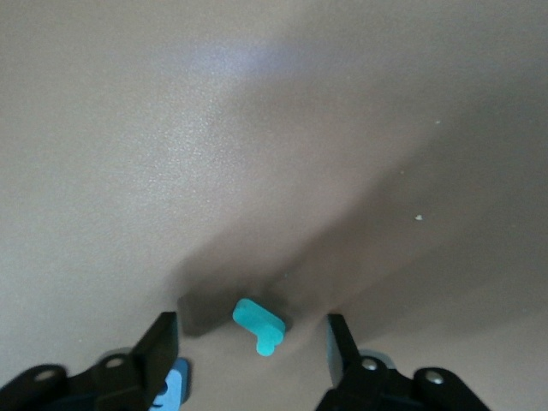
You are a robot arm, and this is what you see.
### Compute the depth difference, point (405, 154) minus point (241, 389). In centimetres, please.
About -3.7 cm

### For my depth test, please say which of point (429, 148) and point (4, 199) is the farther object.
Point (4, 199)

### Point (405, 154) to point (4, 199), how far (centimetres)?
About 17.9 cm

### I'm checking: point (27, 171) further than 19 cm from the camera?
No

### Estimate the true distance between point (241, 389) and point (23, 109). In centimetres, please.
About 16.3 cm

